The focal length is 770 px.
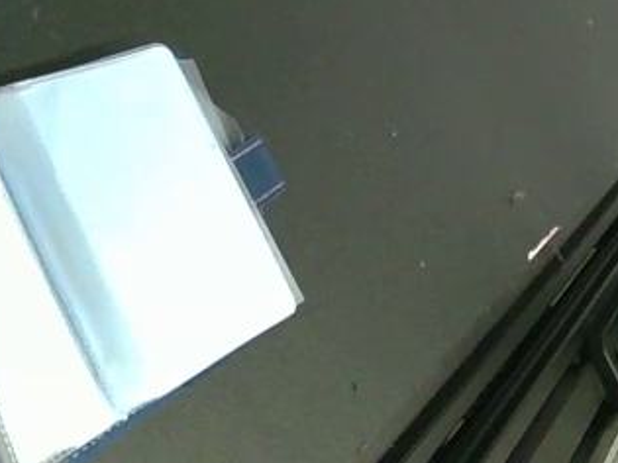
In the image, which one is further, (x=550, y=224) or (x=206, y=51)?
(x=550, y=224)

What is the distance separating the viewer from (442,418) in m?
0.322

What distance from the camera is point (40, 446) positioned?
0.642 feet

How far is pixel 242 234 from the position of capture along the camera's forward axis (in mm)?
244

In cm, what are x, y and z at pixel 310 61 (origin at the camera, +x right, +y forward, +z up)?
(0.1, 32.2, 7.2)

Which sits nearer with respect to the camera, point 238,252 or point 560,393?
point 238,252

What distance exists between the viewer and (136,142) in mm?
229

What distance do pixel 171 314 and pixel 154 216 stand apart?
0.094 ft

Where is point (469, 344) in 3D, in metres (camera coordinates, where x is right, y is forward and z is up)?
(0.071, 0.347, -0.049)

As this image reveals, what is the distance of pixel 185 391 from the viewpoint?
0.782 feet

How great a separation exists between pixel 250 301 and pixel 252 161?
5.0cm

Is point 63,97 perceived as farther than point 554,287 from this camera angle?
No

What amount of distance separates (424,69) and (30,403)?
0.257 metres

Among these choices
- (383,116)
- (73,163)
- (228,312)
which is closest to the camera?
(73,163)

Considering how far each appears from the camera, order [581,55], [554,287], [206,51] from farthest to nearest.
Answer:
1. [581,55]
2. [554,287]
3. [206,51]

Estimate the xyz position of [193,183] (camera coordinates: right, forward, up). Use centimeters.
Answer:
(-3.5, 23.7, 1.5)

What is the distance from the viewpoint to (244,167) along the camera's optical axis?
0.260m

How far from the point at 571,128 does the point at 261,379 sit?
0.310m

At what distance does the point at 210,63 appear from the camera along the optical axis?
0.925ft

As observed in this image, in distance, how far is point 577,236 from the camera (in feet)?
1.473

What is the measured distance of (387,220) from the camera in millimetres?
328

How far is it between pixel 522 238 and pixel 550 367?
0.066 metres

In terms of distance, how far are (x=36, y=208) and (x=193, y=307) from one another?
0.053 metres
